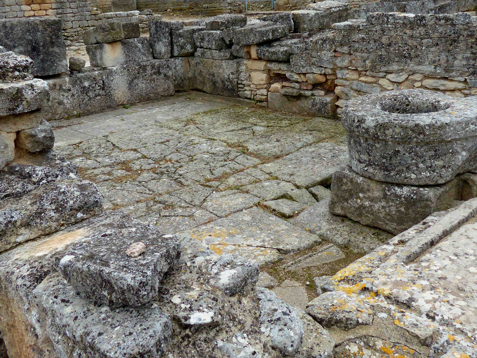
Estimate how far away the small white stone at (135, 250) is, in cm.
143.9
